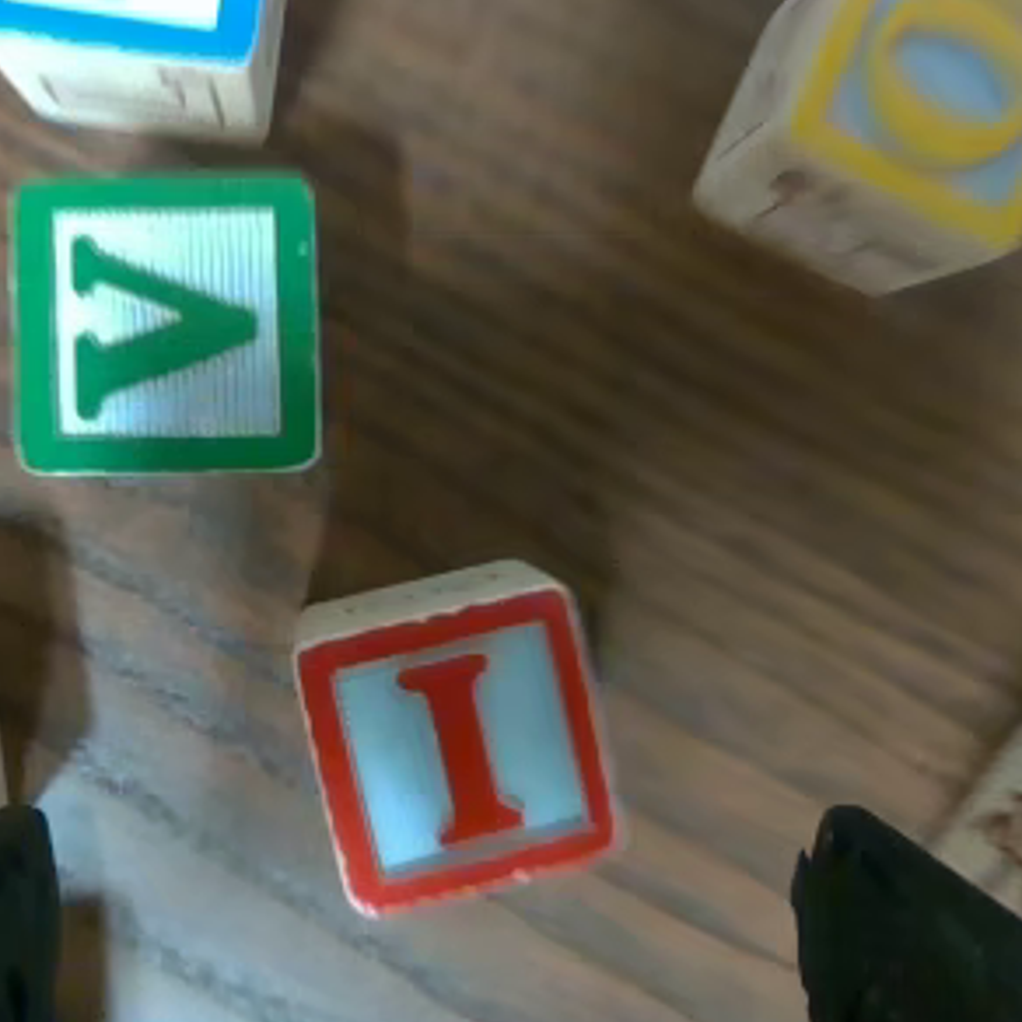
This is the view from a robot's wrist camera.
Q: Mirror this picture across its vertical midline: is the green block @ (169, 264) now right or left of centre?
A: right
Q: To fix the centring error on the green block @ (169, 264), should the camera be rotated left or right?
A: left
